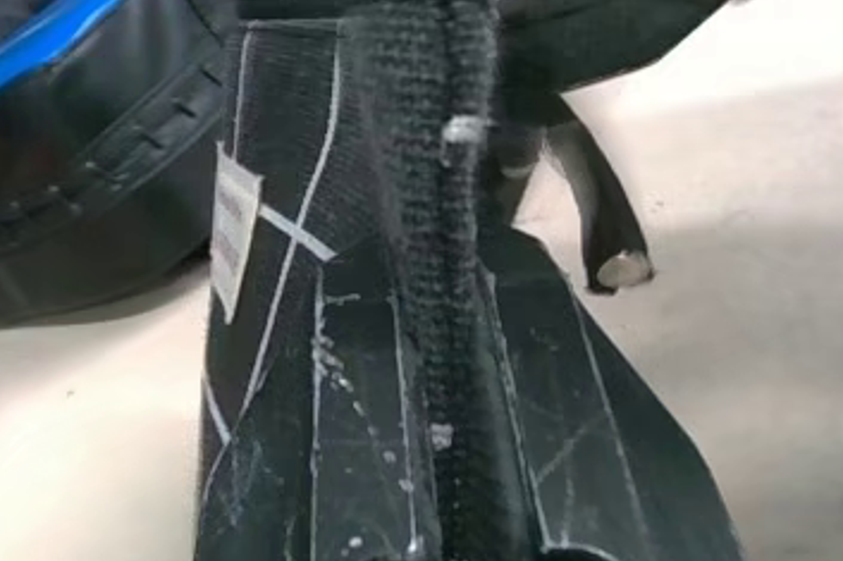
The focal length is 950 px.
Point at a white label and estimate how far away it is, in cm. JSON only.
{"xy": [235, 199], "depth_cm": 13.1}
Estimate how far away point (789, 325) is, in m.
0.228
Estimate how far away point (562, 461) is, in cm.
6.1
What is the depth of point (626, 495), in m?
0.060
